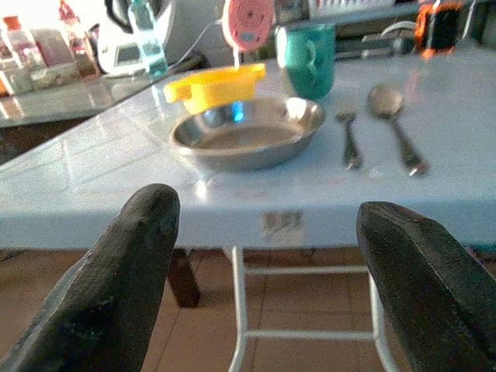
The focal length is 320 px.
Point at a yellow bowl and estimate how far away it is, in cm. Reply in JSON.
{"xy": [202, 91], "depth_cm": 40.4}
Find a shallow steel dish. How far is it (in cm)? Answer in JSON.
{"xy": [236, 136], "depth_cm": 37.1}
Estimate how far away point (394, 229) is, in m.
0.082
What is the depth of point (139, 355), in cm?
7.1
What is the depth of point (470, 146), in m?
0.282
